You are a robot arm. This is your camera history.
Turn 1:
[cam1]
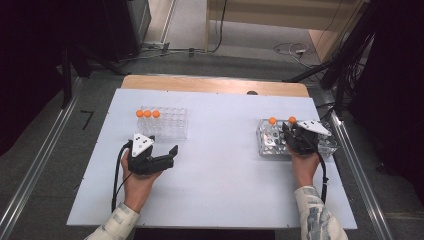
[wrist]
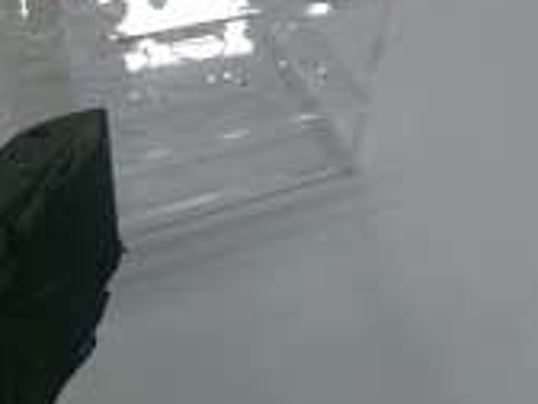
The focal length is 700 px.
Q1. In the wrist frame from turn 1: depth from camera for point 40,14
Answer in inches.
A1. 6.0

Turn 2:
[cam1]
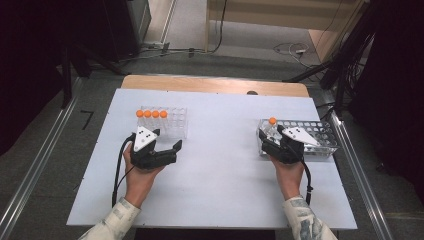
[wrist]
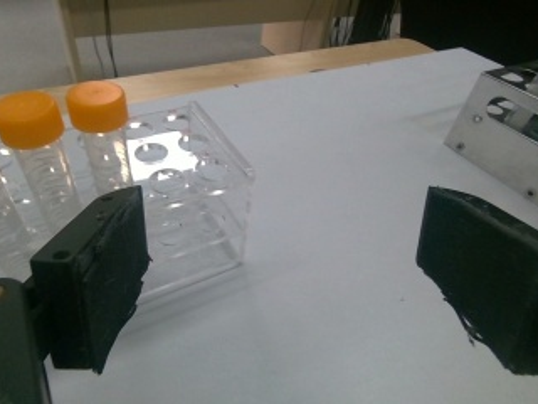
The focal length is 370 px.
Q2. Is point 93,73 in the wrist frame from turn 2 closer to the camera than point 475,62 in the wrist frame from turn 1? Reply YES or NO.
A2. NO

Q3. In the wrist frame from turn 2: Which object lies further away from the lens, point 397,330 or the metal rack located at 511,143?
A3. metal rack located at 511,143

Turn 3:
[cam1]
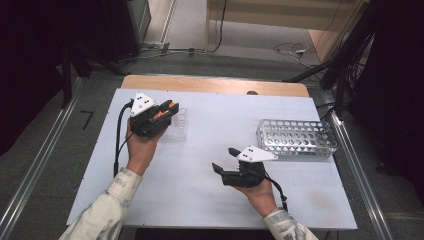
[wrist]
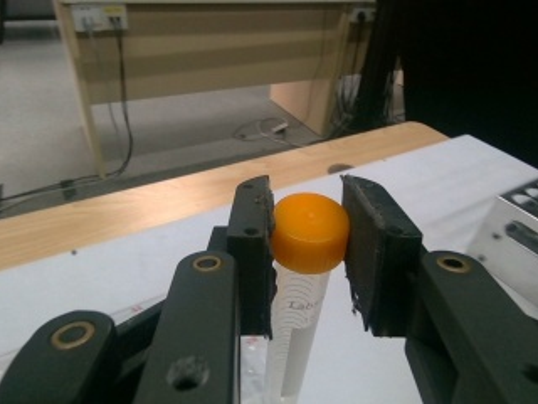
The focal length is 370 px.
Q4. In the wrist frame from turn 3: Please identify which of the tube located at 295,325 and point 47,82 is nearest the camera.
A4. tube located at 295,325

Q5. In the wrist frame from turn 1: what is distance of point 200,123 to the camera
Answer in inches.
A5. 7.6

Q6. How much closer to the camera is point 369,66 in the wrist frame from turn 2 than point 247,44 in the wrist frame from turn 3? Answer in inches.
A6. 40.7

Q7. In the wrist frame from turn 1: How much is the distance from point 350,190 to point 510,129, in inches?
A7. 2.7

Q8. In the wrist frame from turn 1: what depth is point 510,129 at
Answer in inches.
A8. 9.6

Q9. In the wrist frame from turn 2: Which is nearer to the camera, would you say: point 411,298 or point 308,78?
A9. point 411,298

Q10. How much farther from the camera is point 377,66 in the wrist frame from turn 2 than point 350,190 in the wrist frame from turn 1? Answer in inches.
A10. 10.6

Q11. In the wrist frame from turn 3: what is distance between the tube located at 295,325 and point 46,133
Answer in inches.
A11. 82.2

